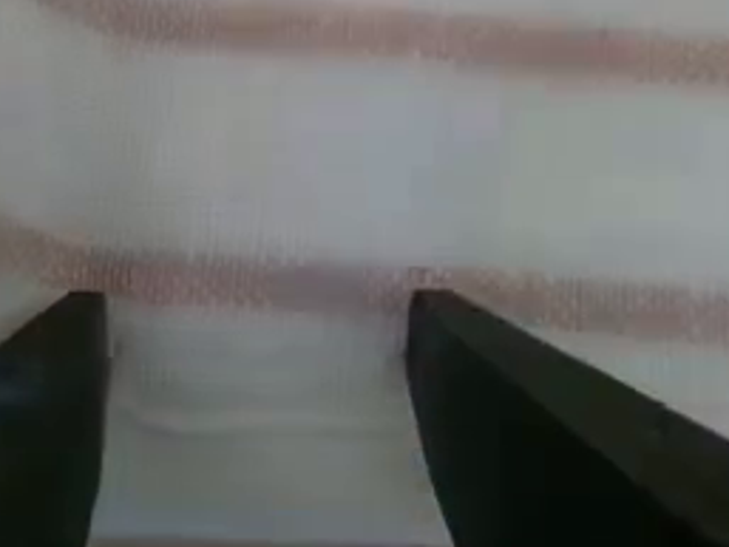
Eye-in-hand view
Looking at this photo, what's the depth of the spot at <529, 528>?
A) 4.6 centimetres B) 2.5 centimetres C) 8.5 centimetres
C
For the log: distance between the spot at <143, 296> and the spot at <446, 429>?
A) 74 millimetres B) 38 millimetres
B
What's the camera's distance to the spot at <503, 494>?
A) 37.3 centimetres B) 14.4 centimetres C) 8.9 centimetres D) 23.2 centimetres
C
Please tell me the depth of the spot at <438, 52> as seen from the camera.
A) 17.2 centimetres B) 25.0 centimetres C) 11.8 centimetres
C
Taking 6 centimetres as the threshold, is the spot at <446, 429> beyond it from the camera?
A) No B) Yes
B
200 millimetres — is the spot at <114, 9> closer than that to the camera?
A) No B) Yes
B
